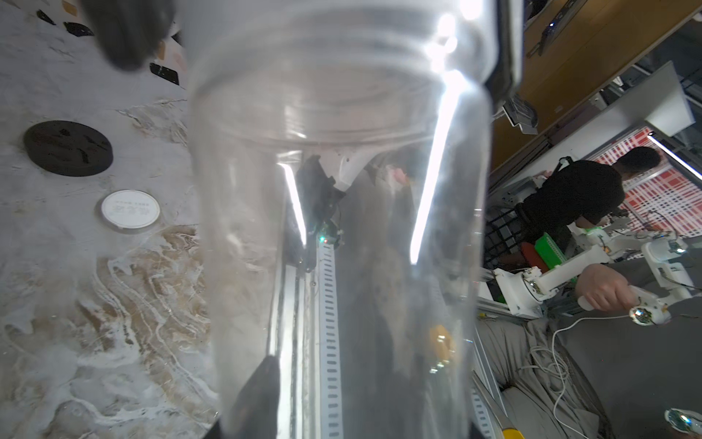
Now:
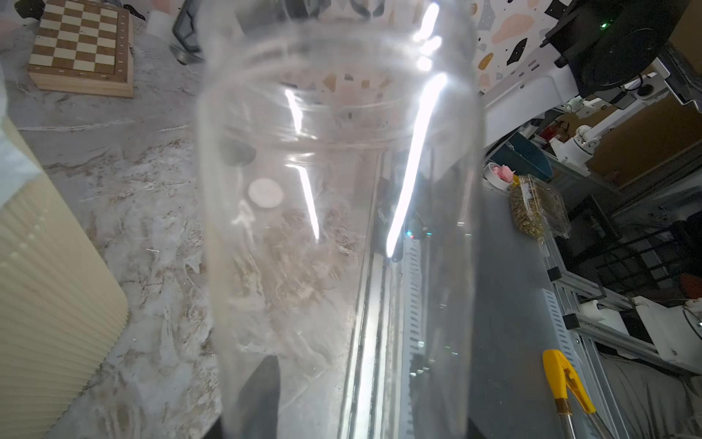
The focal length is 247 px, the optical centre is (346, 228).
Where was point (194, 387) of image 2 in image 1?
out of view
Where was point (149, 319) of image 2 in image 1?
out of view
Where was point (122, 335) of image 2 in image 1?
out of view
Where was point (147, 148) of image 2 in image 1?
out of view
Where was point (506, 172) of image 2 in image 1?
[400, 174]
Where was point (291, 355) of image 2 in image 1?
[172, 422]
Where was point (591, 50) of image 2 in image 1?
moved
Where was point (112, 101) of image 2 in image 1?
out of view
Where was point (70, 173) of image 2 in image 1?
out of view
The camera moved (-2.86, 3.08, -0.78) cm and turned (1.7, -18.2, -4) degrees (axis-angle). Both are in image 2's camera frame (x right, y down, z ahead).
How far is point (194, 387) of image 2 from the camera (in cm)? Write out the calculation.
Match in image 1: out of view, so can't triangulate
Depth: about 28.8 cm
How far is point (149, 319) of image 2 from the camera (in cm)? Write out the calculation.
Match in image 1: out of view, so can't triangulate
Depth: about 30.6 cm
